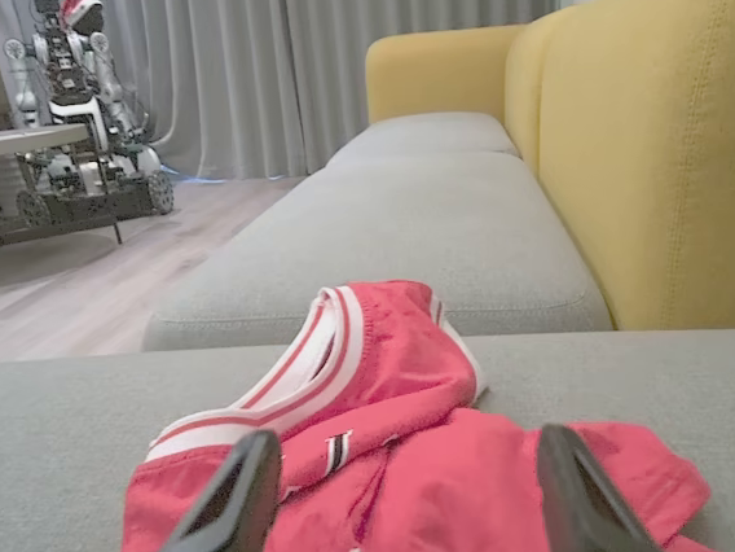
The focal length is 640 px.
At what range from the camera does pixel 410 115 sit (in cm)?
294.6

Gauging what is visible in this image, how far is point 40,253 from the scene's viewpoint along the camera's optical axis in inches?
104.43

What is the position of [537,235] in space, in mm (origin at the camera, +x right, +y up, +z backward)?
(235, 55, -897)

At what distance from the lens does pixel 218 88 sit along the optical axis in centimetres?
397.6

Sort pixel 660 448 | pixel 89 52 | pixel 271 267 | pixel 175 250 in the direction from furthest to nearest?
pixel 89 52
pixel 175 250
pixel 271 267
pixel 660 448

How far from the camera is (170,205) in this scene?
3.270m

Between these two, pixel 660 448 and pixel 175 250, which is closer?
pixel 660 448

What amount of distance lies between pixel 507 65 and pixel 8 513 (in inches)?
105.90

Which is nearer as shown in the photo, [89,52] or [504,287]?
[504,287]

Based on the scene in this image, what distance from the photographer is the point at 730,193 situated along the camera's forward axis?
0.581m

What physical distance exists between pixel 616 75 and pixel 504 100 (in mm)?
2108

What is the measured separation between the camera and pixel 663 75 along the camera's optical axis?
615 millimetres

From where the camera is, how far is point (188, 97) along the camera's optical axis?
4.015m

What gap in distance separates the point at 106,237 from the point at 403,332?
2732mm

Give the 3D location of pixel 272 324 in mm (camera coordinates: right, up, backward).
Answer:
(-107, -56, -726)

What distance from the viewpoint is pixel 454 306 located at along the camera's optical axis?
70.5 cm

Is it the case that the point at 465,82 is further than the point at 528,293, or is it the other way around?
the point at 465,82

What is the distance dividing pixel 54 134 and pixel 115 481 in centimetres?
220.2

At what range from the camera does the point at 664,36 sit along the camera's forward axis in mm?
626

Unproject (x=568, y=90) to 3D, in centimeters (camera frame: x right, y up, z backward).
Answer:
(34.7, 31.5, -115.5)

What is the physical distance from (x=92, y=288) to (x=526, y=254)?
1699 mm

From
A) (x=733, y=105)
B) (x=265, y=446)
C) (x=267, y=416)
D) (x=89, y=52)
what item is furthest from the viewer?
(x=89, y=52)

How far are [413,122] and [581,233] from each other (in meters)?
1.670
